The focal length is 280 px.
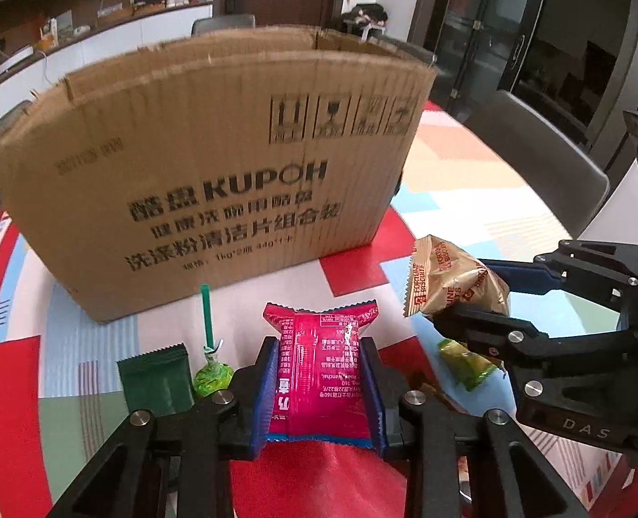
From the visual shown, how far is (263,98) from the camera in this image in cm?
10.0

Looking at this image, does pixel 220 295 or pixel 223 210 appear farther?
pixel 220 295

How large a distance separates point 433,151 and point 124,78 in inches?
15.62

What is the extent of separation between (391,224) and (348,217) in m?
0.083

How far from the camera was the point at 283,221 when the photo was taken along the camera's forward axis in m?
0.166

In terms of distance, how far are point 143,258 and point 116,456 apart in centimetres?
11.3

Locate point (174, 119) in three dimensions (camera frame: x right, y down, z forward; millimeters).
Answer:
(-56, -55, 90)

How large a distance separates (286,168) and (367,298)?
4.51 inches

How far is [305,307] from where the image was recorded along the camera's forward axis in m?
0.194

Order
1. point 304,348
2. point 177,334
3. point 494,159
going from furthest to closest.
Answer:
point 494,159 > point 177,334 > point 304,348

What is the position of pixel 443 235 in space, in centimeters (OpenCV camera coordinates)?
(12.3, -2.4, 26.0)

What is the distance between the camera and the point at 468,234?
0.268 meters

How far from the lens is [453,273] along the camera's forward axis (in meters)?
0.125

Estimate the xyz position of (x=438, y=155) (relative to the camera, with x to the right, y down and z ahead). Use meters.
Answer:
(0.175, -0.155, 0.371)

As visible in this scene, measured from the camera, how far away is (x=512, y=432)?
0.178ft

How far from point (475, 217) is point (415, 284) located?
212 mm

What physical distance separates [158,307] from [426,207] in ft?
0.881

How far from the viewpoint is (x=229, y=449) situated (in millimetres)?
62

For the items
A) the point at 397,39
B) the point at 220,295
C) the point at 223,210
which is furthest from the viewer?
the point at 397,39

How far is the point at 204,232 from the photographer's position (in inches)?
5.66

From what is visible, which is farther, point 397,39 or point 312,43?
point 397,39

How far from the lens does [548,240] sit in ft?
0.963
